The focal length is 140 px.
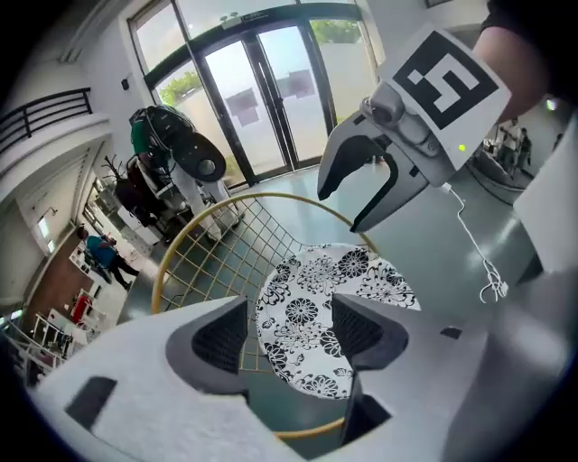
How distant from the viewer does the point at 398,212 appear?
0.939m

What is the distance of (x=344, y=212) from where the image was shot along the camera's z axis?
110.0cm

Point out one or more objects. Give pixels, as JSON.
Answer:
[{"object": "cushion", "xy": [311, 310]}]
